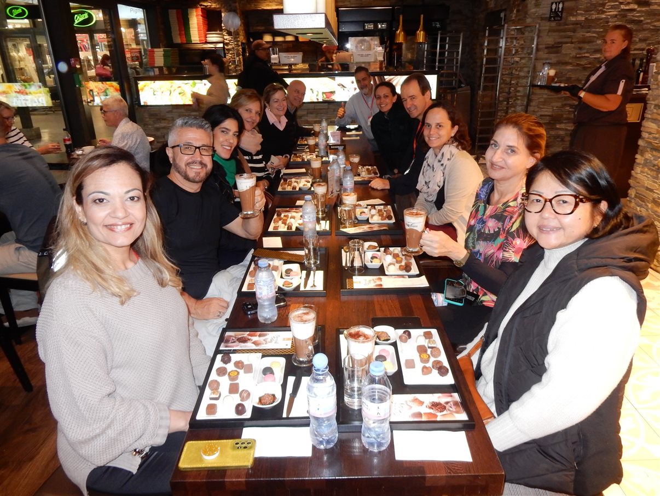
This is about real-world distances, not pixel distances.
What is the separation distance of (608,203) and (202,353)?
5.50 feet

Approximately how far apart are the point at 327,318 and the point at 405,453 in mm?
702

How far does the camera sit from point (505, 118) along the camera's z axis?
239 centimetres

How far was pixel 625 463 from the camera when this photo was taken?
2156mm

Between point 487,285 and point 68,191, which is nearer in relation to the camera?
point 68,191

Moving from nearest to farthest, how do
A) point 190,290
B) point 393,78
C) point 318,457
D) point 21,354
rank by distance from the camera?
point 318,457
point 190,290
point 21,354
point 393,78

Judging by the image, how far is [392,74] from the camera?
7051mm

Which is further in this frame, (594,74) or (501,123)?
(594,74)

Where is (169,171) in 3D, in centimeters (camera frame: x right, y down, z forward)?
(-106, -50, 283)

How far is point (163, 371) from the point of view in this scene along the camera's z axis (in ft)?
5.13

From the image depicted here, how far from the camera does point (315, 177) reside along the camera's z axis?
392 centimetres

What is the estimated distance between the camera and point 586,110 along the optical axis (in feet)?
16.7

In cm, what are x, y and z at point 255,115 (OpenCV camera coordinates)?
(-71, -126, 411)

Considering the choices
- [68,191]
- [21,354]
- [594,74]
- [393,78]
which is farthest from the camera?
[393,78]

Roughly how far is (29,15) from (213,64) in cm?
290

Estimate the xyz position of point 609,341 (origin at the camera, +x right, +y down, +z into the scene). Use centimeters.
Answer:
(78, 26, 120)

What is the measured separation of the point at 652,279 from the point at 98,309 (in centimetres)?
450

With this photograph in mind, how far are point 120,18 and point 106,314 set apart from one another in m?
10.1

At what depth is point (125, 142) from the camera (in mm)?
4754

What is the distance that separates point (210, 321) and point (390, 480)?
52.6 inches

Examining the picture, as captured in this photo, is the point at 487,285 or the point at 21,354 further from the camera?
the point at 21,354

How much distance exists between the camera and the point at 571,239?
58.8 inches

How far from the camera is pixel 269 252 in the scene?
2350 mm
